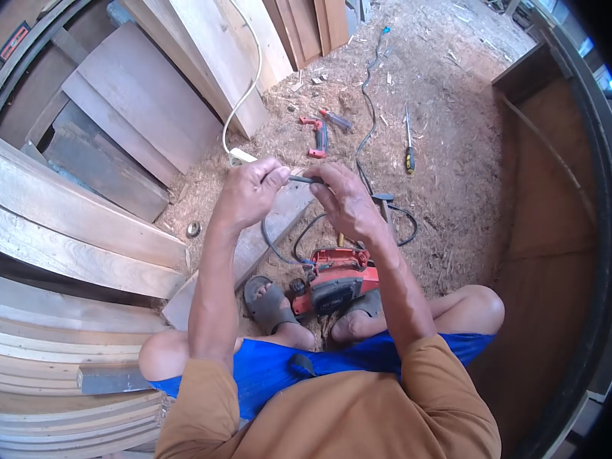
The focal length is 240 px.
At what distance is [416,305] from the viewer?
1.103ft

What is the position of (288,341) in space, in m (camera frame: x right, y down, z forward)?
(-0.041, 0.286, 0.553)

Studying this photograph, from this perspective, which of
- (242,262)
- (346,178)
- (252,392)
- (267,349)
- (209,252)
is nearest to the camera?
(209,252)

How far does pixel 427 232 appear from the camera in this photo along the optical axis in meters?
0.734

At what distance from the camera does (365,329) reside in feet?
1.817

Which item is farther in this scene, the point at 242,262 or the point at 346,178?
the point at 242,262

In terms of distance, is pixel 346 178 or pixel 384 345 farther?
pixel 384 345

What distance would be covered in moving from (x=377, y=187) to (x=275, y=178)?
1.690 ft

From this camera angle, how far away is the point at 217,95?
58.7 centimetres

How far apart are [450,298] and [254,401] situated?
0.449 meters

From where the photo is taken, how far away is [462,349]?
34.6cm

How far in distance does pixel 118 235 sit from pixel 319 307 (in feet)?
1.797

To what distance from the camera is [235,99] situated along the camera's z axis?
1.953ft

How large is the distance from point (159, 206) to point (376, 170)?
742 millimetres

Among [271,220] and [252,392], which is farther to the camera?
[271,220]

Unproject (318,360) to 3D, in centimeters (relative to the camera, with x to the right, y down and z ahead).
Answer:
(3.2, 28.0, 45.0)

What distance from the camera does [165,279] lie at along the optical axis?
1.869 ft

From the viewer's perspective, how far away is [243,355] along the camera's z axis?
1.352 feet

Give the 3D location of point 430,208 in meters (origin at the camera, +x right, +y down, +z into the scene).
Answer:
(0.435, -0.073, 0.740)

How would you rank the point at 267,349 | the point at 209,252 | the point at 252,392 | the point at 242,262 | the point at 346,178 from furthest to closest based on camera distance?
the point at 242,262 → the point at 267,349 → the point at 252,392 → the point at 346,178 → the point at 209,252

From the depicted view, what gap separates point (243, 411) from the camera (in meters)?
0.354

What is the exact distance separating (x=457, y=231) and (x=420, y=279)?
0.229 meters

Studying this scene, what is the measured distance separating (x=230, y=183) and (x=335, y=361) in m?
0.400
